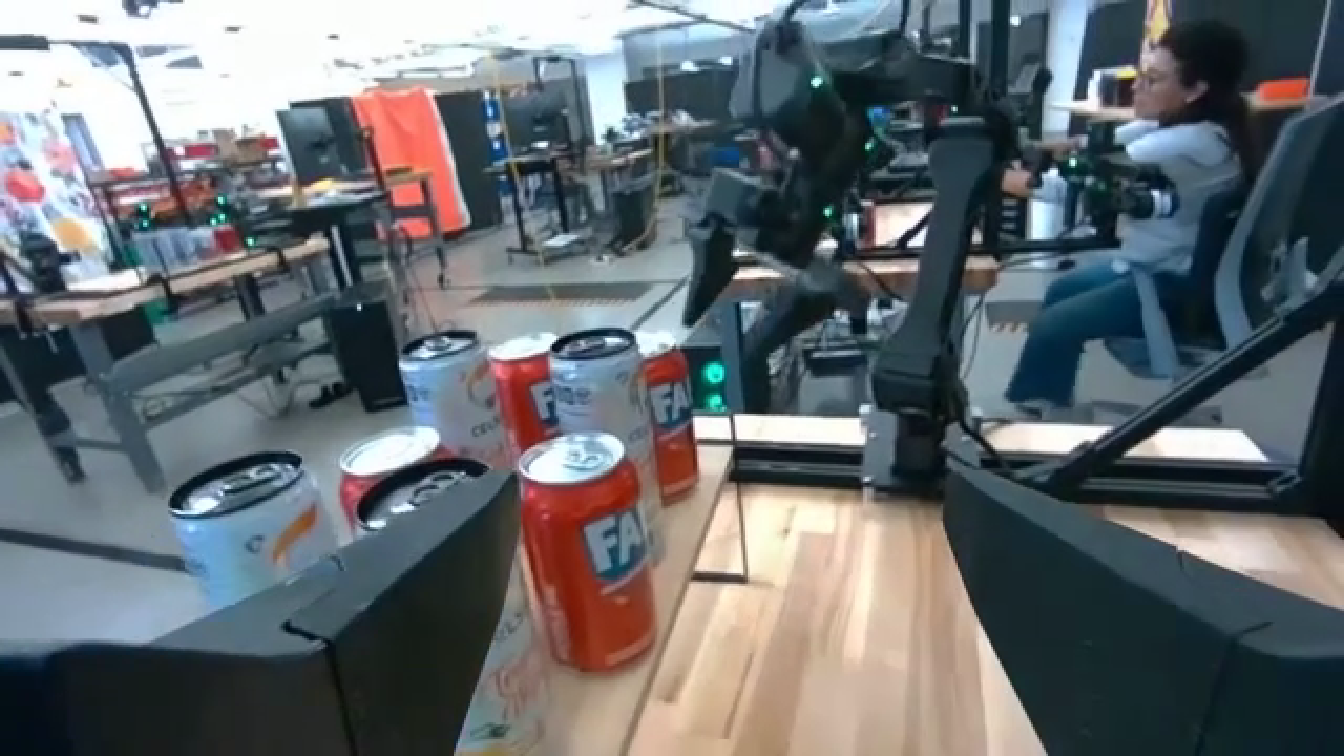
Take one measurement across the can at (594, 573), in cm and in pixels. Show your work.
Physical size ~ 12.9 cm
Edges: (563, 435), (616, 669)
Size in the image = sqrt((616 - 563)**2 + (669 - 435)**2) = 240 px
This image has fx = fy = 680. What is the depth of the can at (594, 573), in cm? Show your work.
Distance = focal length * physical size / size in the image = 680 * 12.9 / 240 = 36.5 cm
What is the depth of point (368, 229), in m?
3.611
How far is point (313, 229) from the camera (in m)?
3.490
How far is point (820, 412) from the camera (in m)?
2.700
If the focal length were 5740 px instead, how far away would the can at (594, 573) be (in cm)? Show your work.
Distance = focal length * physical size / size in the image = 5740 * 12.9 / 240 = 308.5 cm
